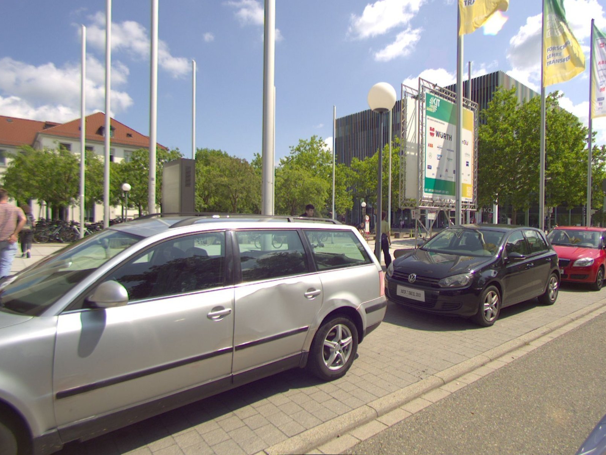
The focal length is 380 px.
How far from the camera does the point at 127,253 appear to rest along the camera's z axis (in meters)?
2.47

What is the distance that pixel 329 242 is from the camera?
27938 mm

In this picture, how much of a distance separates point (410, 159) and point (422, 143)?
0.68m

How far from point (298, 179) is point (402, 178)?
22.0 meters

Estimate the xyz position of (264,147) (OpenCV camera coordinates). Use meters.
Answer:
(-0.55, -1.10, 5.39)

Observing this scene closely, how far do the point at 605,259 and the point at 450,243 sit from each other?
4.38 m

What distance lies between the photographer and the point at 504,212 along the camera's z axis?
76119 mm

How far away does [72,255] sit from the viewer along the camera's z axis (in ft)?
10.9

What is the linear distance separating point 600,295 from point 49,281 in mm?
11803

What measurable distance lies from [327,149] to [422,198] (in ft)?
132

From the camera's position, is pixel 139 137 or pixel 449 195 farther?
pixel 139 137

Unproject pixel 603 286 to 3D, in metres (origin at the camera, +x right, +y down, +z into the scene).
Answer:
(7.48, 1.41, 9.02)

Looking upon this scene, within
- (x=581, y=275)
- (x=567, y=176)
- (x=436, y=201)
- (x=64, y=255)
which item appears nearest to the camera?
(x=64, y=255)

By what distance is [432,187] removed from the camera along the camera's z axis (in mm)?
10946

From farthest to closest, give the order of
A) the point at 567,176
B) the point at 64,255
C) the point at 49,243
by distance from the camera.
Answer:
the point at 567,176, the point at 49,243, the point at 64,255

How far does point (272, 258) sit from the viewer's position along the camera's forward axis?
13.1ft

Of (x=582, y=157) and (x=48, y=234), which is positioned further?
(x=582, y=157)

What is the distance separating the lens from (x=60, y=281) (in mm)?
7978

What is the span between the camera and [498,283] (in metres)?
5.77

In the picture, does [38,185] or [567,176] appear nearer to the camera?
[38,185]

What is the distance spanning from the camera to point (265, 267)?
13.4ft

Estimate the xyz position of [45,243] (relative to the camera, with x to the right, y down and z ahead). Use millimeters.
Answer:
(-13089, 769, 19791)

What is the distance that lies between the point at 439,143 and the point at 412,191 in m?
1.59
